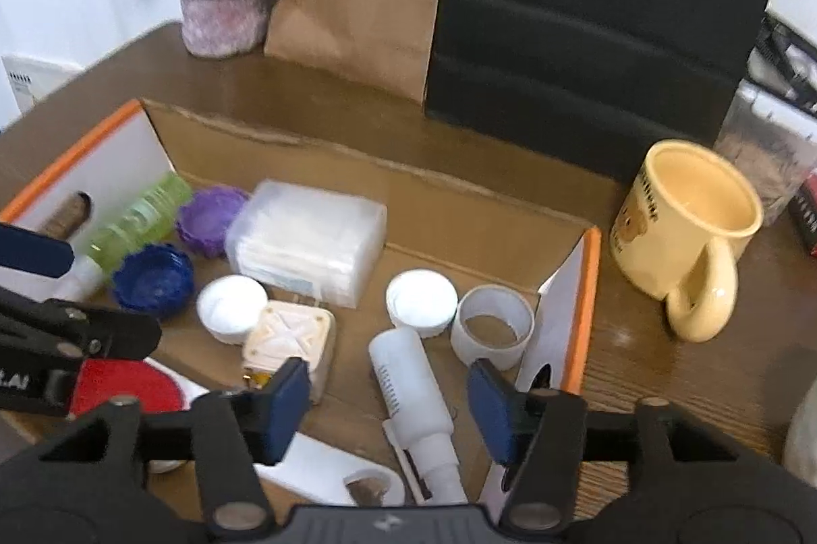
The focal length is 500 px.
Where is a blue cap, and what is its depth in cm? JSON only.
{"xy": [154, 280], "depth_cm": 29.3}
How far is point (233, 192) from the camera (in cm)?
33.8
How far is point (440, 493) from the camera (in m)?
0.209
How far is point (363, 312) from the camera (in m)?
0.301
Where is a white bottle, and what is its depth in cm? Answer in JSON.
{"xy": [420, 416], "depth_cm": 23.0}
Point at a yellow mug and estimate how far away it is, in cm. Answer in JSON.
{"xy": [686, 252], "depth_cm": 27.9}
